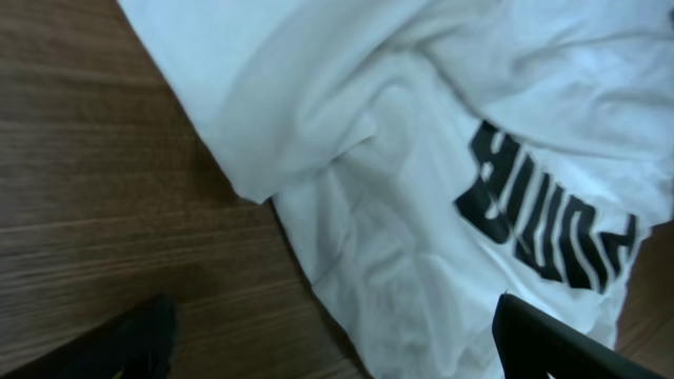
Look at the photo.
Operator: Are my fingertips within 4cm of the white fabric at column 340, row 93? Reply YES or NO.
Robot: NO
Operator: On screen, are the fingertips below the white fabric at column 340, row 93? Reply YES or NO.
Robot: YES
